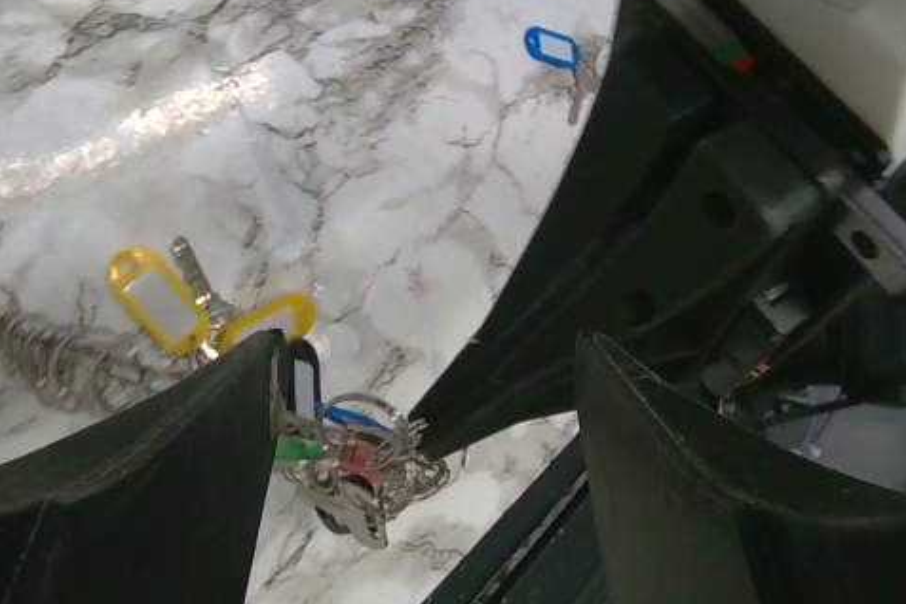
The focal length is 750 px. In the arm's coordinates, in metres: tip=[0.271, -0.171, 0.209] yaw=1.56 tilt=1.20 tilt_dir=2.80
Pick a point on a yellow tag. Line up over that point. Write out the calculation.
Yellow tag: at (147, 289)
Going straight down, the gripper lands at: (131, 374)
Offset right in the image ≈ 0.003 m
Offset up in the image ≈ 0.034 m
Image right, in the arm's axes = (cos(yaw), sin(yaw)) = (cos(1.56), sin(1.56)) = (0.011, 1.000)
Image up, in the arm's axes = (-sin(yaw), cos(yaw)) = (-1.000, 0.011)
Move = offset right * image right + offset up * image up = 0.003 * (0.011, 1.000) + 0.034 * (-1.000, 0.011) = (-0.034, 0.003) m
Goal = tip + move = (0.271, -0.171) + (-0.034, 0.003) = (0.237, -0.168) m
Distance to move = sqrt((-0.034)^2 + 0.003^2) = 0.034 m
Lined up before the move (within 0.02 m)? 0.034 >= 0.02, so no
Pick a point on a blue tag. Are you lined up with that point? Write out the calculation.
Blue tag: at (553, 48)
Going straight down, the gripper lands at: (131, 374)
Offset right in the image ≈ 0.245 m
Offset up in the image ≈ 0.218 m
Image right, in the arm's axes = (cos(yaw), sin(yaw)) = (cos(1.56), sin(1.56)) = (0.011, 1.000)
Image up, in the arm's axes = (-sin(yaw), cos(yaw)) = (-1.000, 0.011)
Move = offset right * image right + offset up * image up = 0.245 * (0.011, 1.000) + 0.218 * (-1.000, 0.011) = (-0.215, 0.247) m
Goal = tip + move = (0.271, -0.171) + (-0.215, 0.247) = (0.056, 0.076) m
Distance to move = sqrt((-0.215)^2 + 0.247^2) = 0.327 m
Lined up (within 0.02 m)? 0.327 >= 0.02, so no
